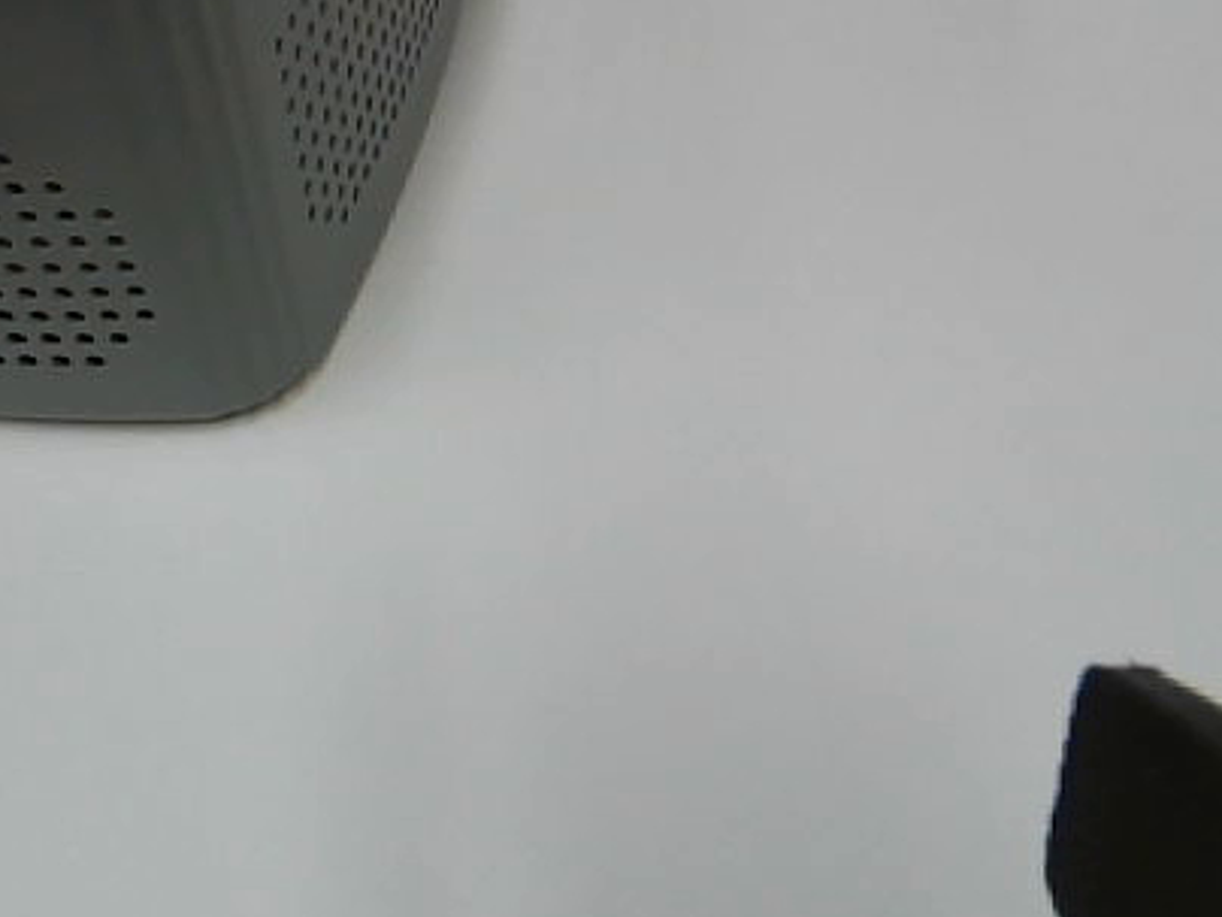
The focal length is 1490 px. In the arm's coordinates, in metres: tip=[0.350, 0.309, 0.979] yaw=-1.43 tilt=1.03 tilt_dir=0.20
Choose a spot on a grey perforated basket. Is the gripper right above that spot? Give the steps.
Grey perforated basket: at (113, 183)
Going straight down, the gripper lands: below the picture
Gap right in the picture ≈ -0.099 m
Gap up in the picture ≈ 0.222 m
Picture right, in the arm's axes = (cos(yaw), sin(yaw)) = (cos(-1.43), sin(-1.43)) = (0.140, -0.990)
Picture up, in the arm's axes = (-sin(yaw), cos(yaw)) = (0.990, 0.140)
Move = gap right * picture right + gap up * picture up = -0.099 * (0.140, -0.990) + 0.222 * (0.990, 0.140) = (0.206, 0.129) m
Goal = tip + move = (0.350, 0.309) + (0.206, 0.129) = (0.556, 0.438) m
Length of the move = sqrt(0.206^2 + 0.129^2) = 0.243 m
Lined up (within 0.02 m)? 0.243 >= 0.02, so no
